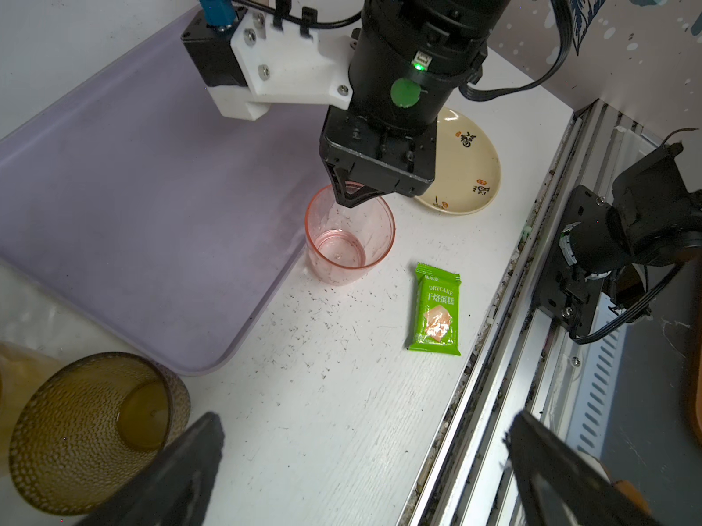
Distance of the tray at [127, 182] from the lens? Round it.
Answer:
12 inches.
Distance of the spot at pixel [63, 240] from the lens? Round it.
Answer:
11 inches.
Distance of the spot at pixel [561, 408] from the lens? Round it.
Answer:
12 inches.
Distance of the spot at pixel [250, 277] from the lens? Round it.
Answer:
11 inches.
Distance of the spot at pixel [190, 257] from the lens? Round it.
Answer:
11 inches.
